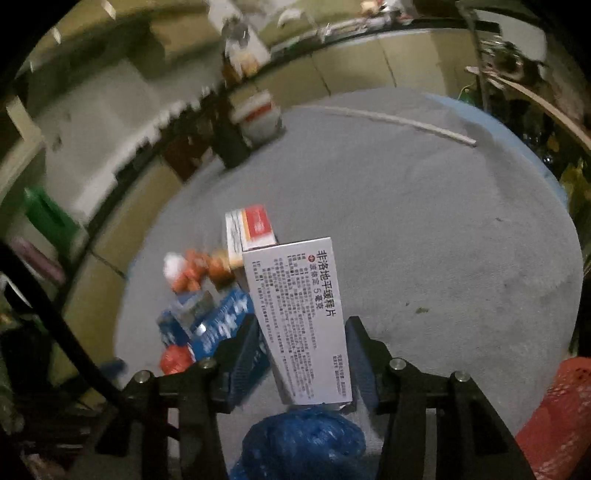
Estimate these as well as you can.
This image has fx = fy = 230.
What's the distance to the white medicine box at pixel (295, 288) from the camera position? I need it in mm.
105 millimetres.
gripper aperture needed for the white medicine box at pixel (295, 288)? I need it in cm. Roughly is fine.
4 centimetres.
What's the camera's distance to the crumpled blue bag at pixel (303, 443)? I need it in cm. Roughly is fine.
9 centimetres.
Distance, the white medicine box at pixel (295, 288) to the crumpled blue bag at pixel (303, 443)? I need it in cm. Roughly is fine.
8 centimetres.
